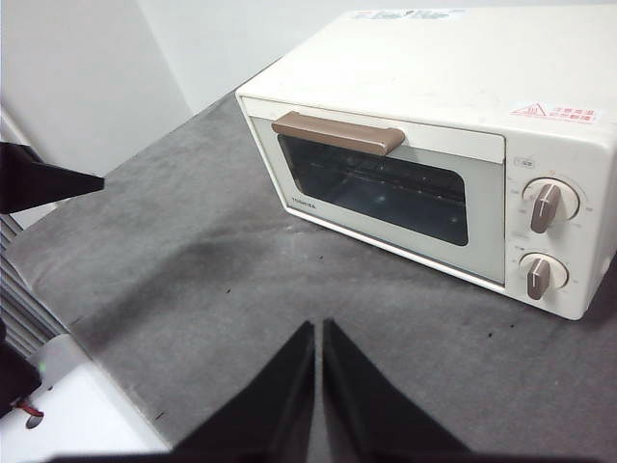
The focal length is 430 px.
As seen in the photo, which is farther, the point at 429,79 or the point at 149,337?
the point at 149,337

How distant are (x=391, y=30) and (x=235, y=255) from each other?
0.34m

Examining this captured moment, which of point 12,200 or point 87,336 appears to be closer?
point 12,200

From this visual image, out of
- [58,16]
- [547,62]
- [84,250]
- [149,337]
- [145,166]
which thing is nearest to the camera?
[547,62]

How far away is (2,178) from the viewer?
14.65 inches

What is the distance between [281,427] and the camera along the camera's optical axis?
0.237ft

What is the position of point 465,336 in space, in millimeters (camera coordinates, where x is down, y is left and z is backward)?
(101, -142, -416)

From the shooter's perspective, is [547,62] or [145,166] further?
[145,166]

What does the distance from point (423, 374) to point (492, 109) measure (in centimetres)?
23.7

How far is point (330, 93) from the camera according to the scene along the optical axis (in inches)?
16.10

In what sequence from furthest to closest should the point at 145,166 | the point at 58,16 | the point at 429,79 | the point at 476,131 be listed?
the point at 58,16, the point at 145,166, the point at 429,79, the point at 476,131

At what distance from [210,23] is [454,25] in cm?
102.1

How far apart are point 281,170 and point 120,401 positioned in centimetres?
31.4

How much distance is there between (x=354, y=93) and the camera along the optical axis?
39.5 centimetres

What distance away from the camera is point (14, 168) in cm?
37.8

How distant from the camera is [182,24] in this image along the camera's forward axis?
4.450ft

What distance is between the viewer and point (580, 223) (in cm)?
30.1

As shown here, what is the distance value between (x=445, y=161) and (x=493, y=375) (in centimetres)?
19.3

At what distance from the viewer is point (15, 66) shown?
1237 mm

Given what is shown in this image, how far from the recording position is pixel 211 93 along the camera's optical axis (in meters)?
1.49

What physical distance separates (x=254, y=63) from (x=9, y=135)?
29.49 inches

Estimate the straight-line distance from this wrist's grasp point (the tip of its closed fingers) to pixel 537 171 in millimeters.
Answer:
239

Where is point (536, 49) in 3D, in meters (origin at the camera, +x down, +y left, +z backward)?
(-0.148, -0.181, -0.358)

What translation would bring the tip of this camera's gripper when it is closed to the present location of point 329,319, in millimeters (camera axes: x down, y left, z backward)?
(68, -13, -349)

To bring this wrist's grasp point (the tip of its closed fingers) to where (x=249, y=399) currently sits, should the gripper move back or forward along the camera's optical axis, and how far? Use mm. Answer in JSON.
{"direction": "back", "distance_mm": 43}

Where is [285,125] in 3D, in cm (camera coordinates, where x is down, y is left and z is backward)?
(-10.1, 3.0, -42.1)

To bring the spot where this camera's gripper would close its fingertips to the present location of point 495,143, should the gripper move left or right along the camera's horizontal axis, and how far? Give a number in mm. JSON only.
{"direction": "right", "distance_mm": 124}
